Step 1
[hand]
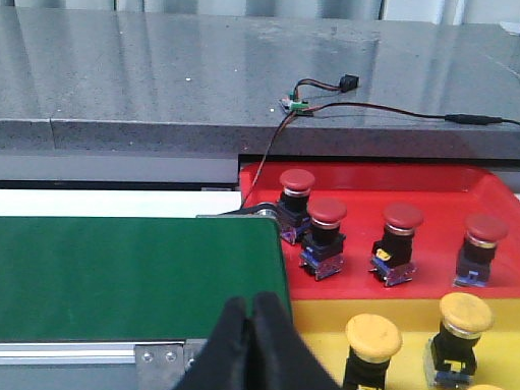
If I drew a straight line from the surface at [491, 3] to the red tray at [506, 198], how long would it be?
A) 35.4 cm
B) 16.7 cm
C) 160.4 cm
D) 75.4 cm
D) 75.4 cm
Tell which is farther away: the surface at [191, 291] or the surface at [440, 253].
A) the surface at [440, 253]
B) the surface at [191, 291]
A) the surface at [440, 253]
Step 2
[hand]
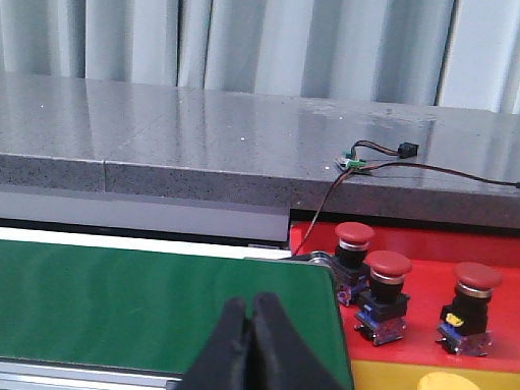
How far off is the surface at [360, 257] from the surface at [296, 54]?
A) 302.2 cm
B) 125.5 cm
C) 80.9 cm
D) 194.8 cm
C) 80.9 cm
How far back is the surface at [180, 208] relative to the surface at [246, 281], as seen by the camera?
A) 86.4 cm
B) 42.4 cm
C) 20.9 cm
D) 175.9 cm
C) 20.9 cm
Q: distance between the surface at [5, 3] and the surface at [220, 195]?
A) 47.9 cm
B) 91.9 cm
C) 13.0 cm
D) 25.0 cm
B) 91.9 cm
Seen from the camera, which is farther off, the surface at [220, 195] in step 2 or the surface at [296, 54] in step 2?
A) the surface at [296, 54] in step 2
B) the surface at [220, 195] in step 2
A) the surface at [296, 54] in step 2
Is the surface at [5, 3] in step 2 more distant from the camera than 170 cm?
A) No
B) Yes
A) No
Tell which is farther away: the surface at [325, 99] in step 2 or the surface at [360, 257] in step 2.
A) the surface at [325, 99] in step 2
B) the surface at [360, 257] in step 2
A) the surface at [325, 99] in step 2
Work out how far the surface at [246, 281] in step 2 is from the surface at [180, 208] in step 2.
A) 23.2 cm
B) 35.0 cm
A) 23.2 cm
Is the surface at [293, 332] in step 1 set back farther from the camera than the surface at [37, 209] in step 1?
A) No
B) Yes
A) No
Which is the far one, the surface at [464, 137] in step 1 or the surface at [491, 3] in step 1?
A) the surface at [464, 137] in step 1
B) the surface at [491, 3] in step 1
B) the surface at [491, 3] in step 1
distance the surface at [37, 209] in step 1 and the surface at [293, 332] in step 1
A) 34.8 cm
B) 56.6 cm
B) 56.6 cm
